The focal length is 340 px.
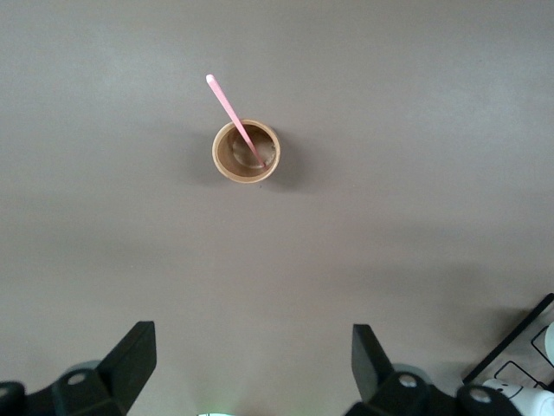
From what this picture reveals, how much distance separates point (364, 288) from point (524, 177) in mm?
312

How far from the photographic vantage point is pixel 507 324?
589 millimetres

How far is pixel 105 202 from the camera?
566mm

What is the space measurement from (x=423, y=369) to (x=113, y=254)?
1.972 feet

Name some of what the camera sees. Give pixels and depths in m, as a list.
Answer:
- chopstick (232, 114): 0.377 m

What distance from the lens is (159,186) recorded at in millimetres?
556

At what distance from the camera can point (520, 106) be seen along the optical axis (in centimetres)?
50.7

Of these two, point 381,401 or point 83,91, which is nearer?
point 381,401

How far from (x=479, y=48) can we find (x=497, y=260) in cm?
34.1

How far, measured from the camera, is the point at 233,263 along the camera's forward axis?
0.583 metres

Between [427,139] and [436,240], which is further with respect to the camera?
[436,240]

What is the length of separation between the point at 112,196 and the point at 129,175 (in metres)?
0.048

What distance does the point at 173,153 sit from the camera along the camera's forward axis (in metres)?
0.543

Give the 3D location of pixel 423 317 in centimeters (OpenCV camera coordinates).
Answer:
(25.7, 19.2, 59.2)

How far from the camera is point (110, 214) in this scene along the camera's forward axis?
0.571m

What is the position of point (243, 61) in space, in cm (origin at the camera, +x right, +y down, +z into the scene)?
(-5.4, -22.5, 50.7)

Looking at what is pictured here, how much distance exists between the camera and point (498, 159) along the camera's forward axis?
52.6cm

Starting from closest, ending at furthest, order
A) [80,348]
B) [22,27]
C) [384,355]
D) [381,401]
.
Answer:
[381,401]
[384,355]
[22,27]
[80,348]
